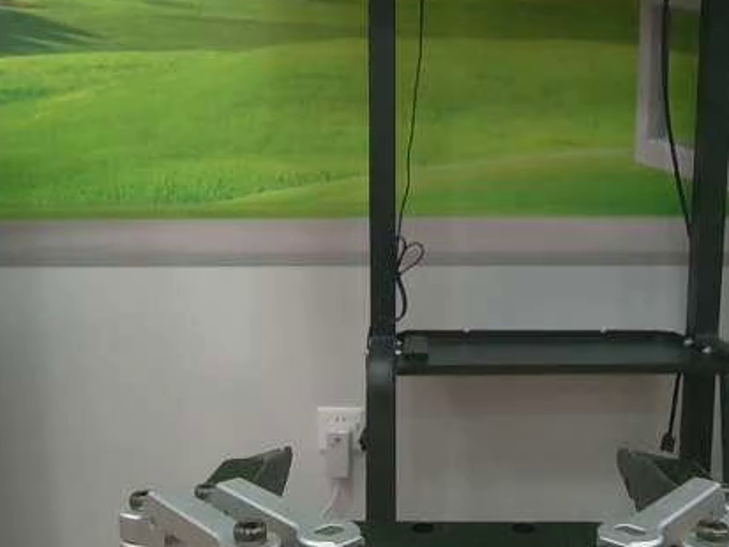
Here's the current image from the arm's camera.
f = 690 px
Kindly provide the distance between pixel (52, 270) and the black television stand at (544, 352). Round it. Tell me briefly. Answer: Close to 3 feet.
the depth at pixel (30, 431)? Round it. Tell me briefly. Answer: I'd estimate 4 feet.
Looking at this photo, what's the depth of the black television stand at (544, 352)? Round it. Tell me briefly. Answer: Approximately 3 feet.
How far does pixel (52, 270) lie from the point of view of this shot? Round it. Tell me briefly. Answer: Approximately 4 feet.
